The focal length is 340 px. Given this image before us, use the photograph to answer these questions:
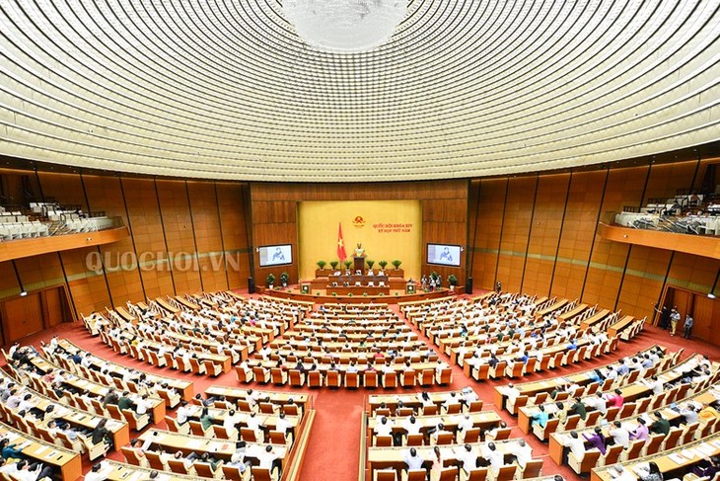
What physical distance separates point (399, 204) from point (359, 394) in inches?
690

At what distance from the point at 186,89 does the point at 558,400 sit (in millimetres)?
14216

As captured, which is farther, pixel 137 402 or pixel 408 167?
pixel 408 167

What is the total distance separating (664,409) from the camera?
764cm

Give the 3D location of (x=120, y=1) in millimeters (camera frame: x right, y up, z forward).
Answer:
(-4954, 4943, 7035)

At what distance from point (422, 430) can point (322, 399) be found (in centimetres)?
341

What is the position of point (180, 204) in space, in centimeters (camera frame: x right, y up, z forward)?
(-1167, 230, 2202)

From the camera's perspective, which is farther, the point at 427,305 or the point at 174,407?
the point at 427,305

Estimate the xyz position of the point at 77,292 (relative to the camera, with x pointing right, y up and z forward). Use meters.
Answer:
(-14.27, -2.64, 17.16)

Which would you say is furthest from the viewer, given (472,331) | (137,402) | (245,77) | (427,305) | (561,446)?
(427,305)

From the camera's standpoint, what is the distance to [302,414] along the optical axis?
8.39 metres

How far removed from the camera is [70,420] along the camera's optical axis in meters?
7.72

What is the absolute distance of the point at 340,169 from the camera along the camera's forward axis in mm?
21250

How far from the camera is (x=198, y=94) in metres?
11.7

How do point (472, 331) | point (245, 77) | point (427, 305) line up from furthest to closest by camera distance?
point (427, 305) → point (472, 331) → point (245, 77)

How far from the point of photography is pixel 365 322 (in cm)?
1504

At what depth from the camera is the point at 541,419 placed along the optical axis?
24.8 ft

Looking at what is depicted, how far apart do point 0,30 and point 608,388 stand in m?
16.4

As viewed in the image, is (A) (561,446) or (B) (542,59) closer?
(A) (561,446)

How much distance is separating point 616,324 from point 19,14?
21040 millimetres

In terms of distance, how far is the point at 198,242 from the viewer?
74.3 feet

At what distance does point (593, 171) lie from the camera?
18.6 m

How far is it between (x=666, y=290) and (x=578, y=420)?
1184 centimetres
